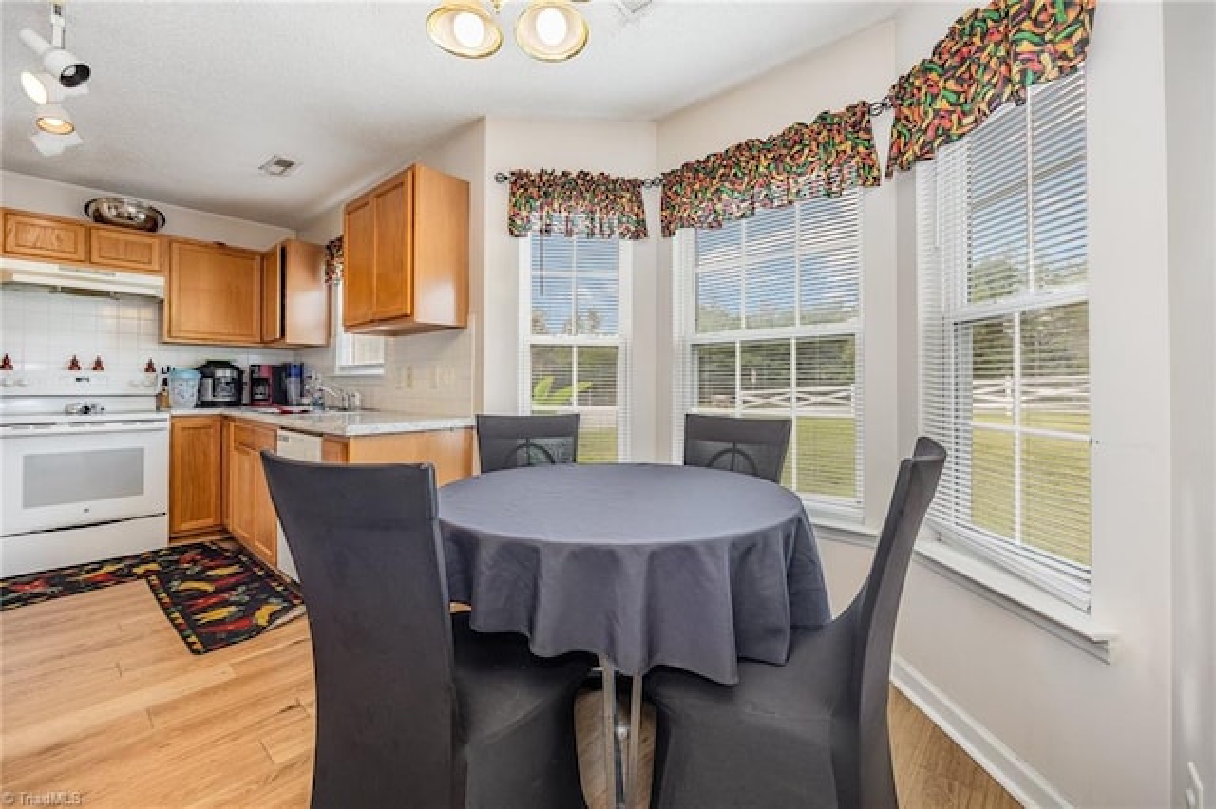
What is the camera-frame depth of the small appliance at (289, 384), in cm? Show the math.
Edge pixels: (287, 362), (287, 406)
Actual size across the view ≈ 38.8 cm
Size in pixels = 406 - 362 = 44 px
Focal length ≈ 500 px
Distance = focal length * actual size / size in pixels = 500 * 38.8 / 44 = 440.9 cm
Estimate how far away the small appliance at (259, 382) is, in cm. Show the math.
Edge pixels: (261, 363), (261, 406)
Actual size across the view ≈ 37.0 cm
Size in pixels = 406 - 363 = 43 px
Distance = focal length * actual size / size in pixels = 500 * 37.0 / 43 = 430.2 cm
